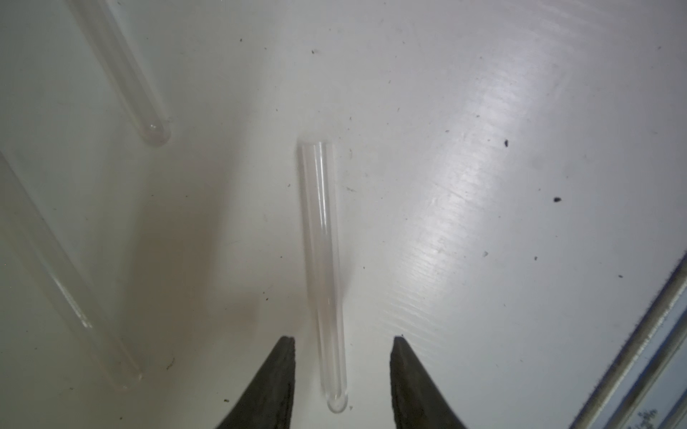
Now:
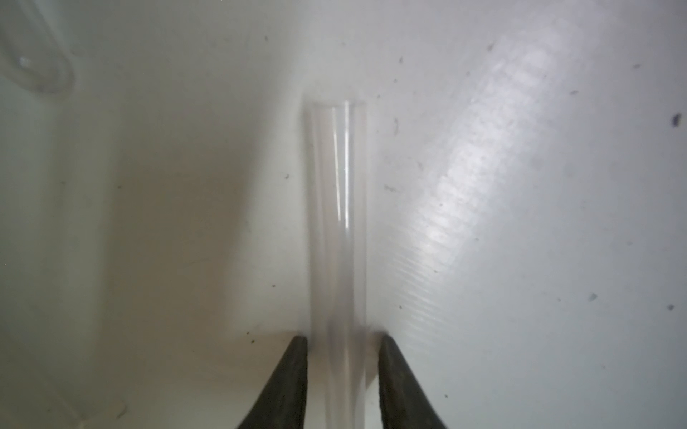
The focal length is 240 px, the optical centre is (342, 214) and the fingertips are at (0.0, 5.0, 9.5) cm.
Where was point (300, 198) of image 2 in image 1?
[297, 198]
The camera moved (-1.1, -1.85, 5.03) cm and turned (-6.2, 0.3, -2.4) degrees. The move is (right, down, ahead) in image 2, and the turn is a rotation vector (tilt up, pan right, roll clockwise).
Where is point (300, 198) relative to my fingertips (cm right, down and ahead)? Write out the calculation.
Match in image 1: (297, 198)
Lens distortion: small
With the camera's turn undone = (297, 198) rotated by (6.2, -0.3, 2.4) degrees = (296, 170)
Shift in y = 170 − 198 = -28 px
Pixels from centre = 170 − 214 = -44 px
Depth = (focal length × move down − pixels from centre × move ahead) / shift = (240 × (-1.85) − (-44) × 5.03) / (-28) = (-444 − (-221.32)) / (-28) = -222.68 / (-28) = 8.0 cm
Right of the camera = (x − centre x) × depth / focal length = (300 − 342) × 8.0 / 240 = -1.4 cm
Down from the camera = (y − centre y) × depth / focal length = (198 − 214) × 8.0 / 240 = -0.5 cm
From the fingertips = (right, down, depth) − fingertips = (-1.4, -0.5, 8.0) − (0.0, 5.0, 9.5) = (-1.4, -5.5, -1.5) cm
Between the fingers? no
